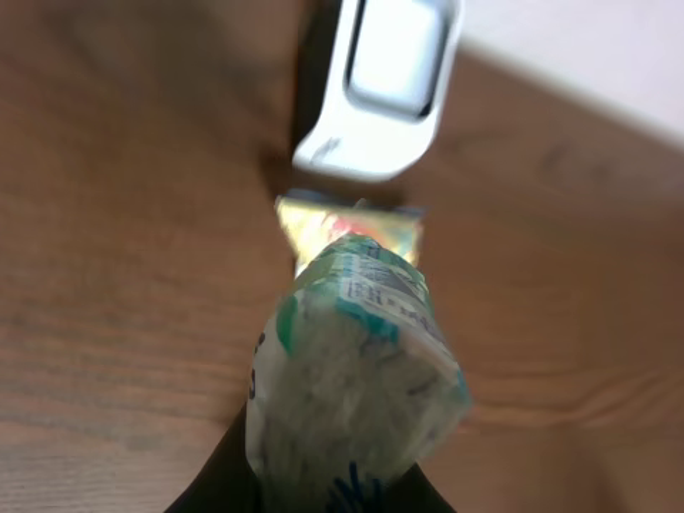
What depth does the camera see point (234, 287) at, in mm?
About 302 mm
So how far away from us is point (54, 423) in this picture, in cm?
About 24.2 cm
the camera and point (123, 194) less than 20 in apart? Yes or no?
Yes
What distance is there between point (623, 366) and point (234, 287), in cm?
About 44.5 cm
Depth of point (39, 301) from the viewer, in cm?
About 24.3 cm
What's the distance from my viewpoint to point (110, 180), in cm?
About 26.8 cm
